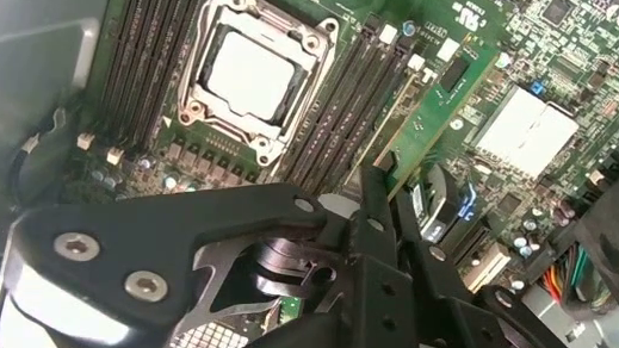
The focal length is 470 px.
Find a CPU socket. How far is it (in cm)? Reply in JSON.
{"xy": [258, 64], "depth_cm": 27.5}
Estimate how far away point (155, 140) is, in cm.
31.3
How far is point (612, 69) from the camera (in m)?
0.27
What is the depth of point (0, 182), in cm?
26.5
